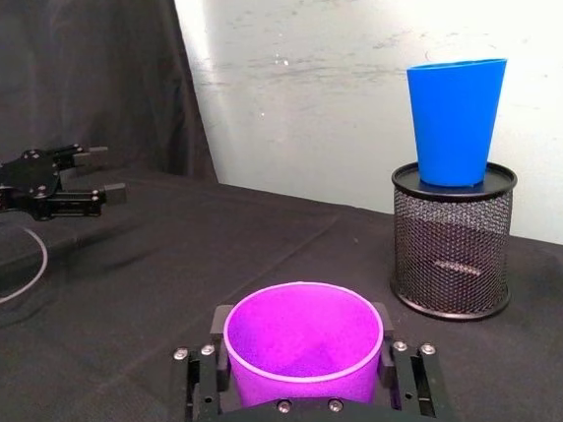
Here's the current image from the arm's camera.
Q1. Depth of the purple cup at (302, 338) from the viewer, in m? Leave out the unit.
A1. 0.165

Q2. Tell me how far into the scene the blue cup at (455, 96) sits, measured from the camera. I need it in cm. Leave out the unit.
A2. 24.5

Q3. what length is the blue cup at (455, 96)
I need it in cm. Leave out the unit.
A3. 8.4

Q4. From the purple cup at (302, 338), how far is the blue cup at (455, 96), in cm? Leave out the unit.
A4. 17.9

